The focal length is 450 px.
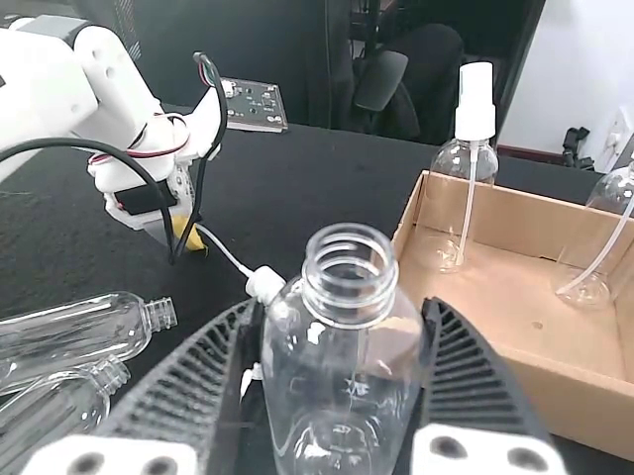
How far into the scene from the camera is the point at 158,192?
0.865 feet

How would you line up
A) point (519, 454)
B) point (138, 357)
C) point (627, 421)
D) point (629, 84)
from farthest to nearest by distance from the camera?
point (629, 84)
point (138, 357)
point (627, 421)
point (519, 454)

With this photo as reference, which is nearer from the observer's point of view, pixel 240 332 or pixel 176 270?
pixel 240 332

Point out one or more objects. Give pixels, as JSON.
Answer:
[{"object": "uncapped clear bottle", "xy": [342, 337]}]

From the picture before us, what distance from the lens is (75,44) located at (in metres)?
0.217

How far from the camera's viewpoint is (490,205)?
0.347 metres

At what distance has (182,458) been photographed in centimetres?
7.2

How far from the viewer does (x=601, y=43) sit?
1.346 m

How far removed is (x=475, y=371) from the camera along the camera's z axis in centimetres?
9.3

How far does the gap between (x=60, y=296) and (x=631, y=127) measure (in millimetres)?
1483

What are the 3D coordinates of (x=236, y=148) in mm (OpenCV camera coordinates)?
(-78, -85, 464)

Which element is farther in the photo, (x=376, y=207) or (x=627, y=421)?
(x=376, y=207)

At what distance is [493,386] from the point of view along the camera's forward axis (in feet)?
0.290

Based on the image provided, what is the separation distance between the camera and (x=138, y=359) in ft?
0.921

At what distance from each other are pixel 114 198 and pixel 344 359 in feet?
0.710

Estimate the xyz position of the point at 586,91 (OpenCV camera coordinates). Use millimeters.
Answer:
(882, -448, 1446)

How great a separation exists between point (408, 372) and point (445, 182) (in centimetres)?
21.7

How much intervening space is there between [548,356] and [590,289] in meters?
0.073
